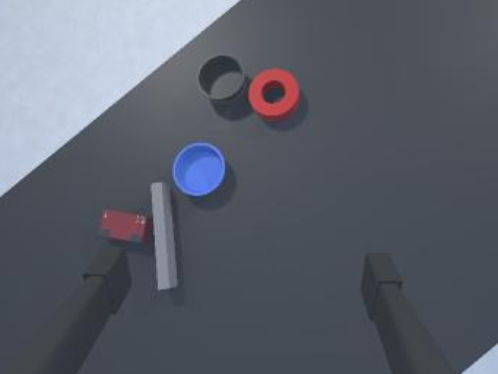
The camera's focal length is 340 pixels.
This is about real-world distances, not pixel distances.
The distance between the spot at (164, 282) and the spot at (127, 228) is 8.5 centimetres.
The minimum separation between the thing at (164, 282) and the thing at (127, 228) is 1.0 centimetres.
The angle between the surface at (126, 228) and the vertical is 90 degrees.
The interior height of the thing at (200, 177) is 1.5 centimetres.
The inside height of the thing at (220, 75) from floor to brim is 2.0 centimetres.
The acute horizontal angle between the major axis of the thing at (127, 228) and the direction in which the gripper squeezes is 8 degrees.
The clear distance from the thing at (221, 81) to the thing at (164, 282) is 12.5 centimetres.
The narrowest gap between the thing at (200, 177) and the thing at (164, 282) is 1.5 centimetres.
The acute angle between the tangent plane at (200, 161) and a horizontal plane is 1 degree.
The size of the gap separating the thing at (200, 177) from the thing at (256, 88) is 7.0 centimetres.
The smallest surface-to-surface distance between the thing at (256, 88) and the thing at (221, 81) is 0.9 centimetres.
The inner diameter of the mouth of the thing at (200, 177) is 6.3 centimetres.
